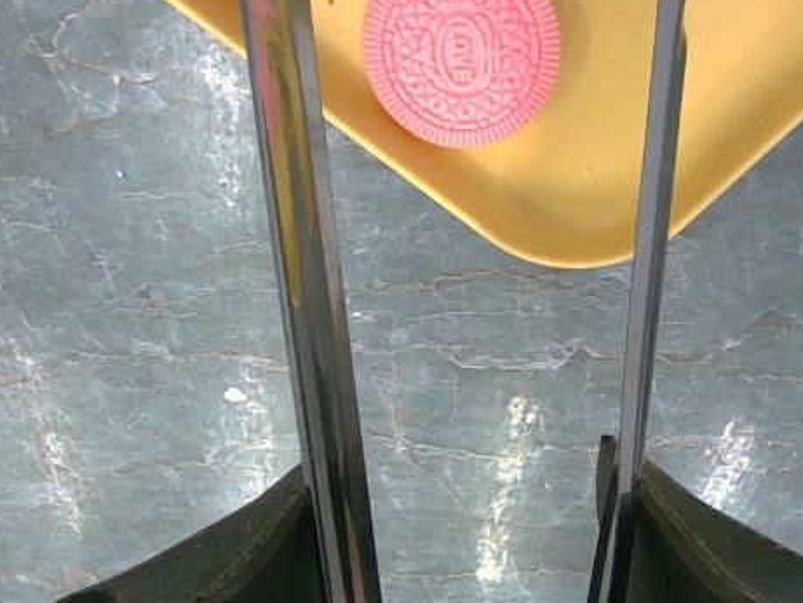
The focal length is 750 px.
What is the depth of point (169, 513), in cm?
28.3
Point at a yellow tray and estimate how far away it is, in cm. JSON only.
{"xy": [795, 13], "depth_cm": 16.4}
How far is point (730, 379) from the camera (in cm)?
23.3
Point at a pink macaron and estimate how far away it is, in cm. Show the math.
Position in the image: (460, 39)
Endpoints: (364, 47), (560, 47)
Size in pixels = 560 − 364 = 196 px
True size ≈ 4.4 cm
Distance = focal length × true size / size in pixels = 750 × 4.4 / 196 = 16.8 cm
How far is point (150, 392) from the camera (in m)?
0.246
